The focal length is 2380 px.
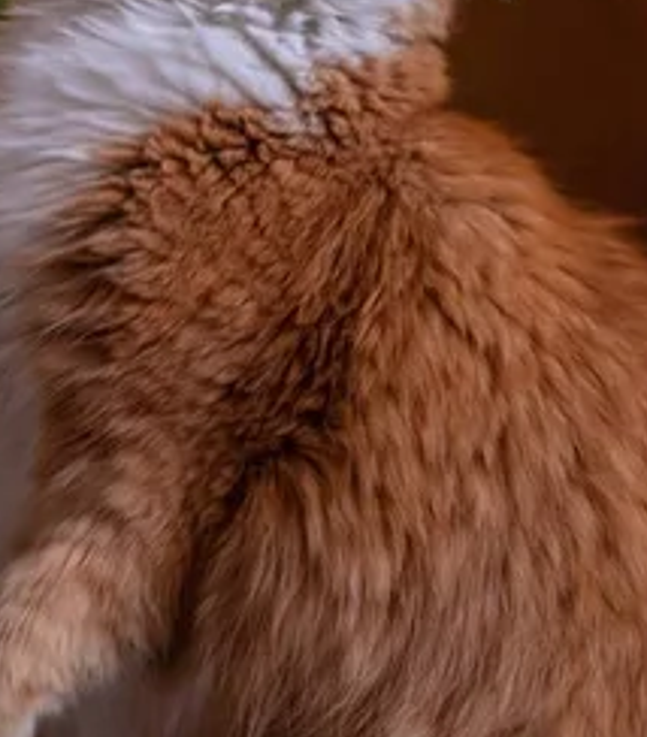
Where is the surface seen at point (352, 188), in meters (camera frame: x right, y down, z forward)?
(0.01, -0.07, 0.88)

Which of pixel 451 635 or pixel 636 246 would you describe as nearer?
pixel 451 635

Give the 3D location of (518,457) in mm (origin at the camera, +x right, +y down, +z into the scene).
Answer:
(69, 31, 839)

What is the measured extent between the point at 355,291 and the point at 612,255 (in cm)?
13

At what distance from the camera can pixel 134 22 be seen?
0.90 m

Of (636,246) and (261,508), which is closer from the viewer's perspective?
(261,508)

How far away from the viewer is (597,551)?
0.84 m

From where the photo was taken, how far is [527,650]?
32.4 inches

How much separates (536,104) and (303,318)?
1104 mm

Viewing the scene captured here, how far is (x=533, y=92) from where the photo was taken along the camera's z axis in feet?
6.28

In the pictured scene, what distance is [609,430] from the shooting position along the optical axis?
0.86 metres

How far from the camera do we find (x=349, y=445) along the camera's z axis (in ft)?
2.72

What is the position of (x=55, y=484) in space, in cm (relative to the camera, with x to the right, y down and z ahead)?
(-9, 4, 84)

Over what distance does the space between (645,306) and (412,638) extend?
178 millimetres

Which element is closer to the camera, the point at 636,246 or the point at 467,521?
the point at 467,521

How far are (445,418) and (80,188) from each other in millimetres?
160

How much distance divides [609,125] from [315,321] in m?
1.10

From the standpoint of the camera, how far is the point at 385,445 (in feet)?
2.72

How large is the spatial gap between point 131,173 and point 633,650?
0.25 m

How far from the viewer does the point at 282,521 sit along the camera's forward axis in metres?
0.82

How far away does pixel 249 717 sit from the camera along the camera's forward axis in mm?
827
